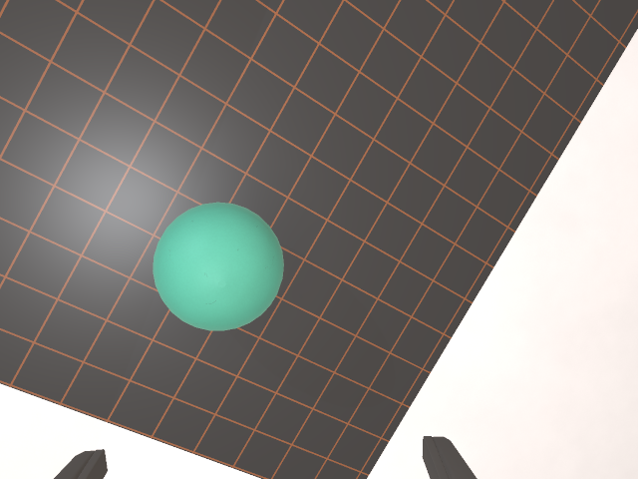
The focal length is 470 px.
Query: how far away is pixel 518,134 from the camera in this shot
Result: 29.9 cm.
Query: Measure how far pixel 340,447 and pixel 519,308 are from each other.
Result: 15.4 cm.
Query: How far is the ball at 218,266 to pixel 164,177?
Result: 7.8 cm.
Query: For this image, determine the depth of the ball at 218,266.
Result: 20.8 cm.
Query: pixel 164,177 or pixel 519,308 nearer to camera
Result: Pixel 164,177.
